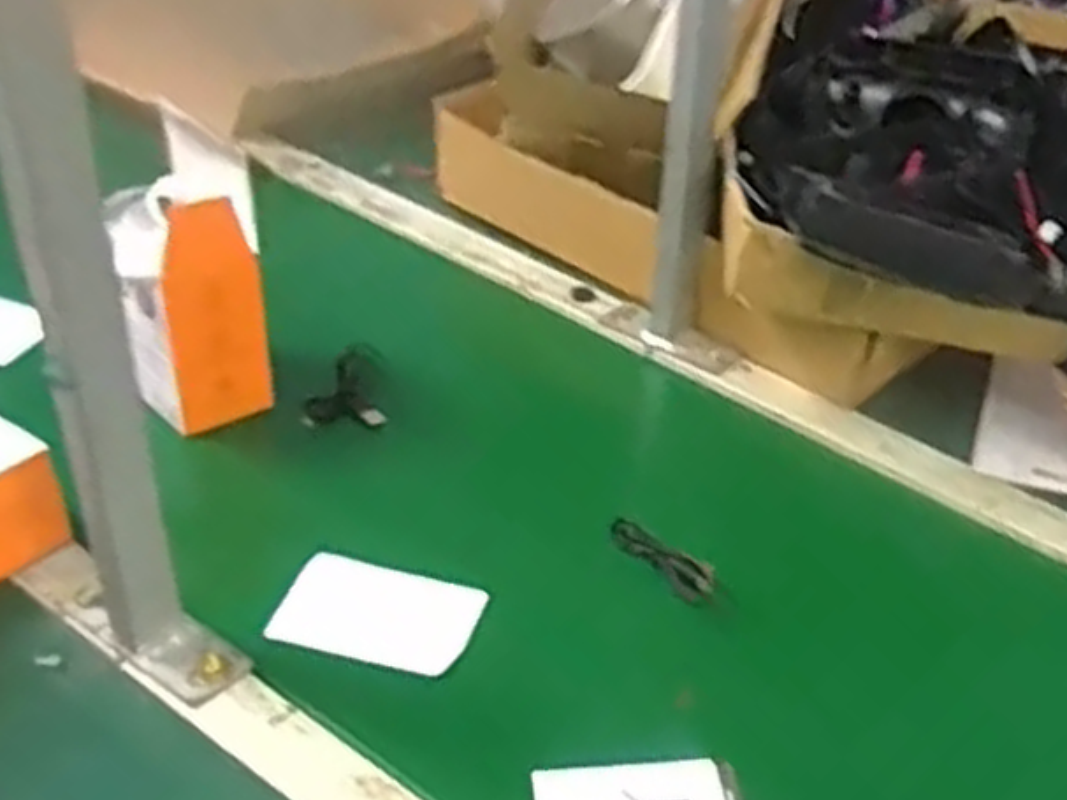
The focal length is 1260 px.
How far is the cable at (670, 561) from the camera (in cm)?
74.4
